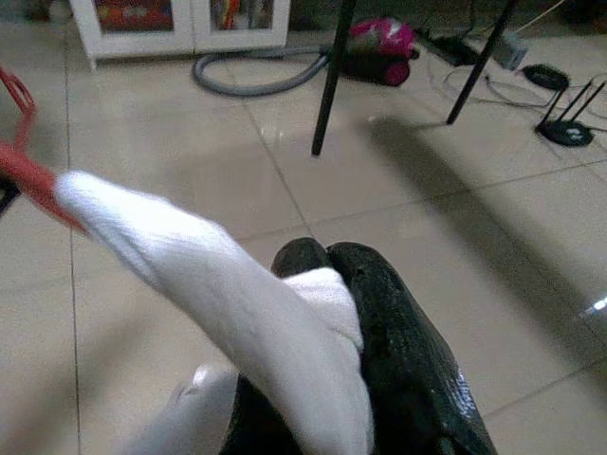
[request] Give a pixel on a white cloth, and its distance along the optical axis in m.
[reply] (238, 314), 0.067 m
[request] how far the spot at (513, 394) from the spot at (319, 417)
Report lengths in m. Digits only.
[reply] 0.875
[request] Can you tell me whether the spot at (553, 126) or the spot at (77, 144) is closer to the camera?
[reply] spot at (77, 144)
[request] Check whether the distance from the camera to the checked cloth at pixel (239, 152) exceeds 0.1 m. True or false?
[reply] Checked cloth not found
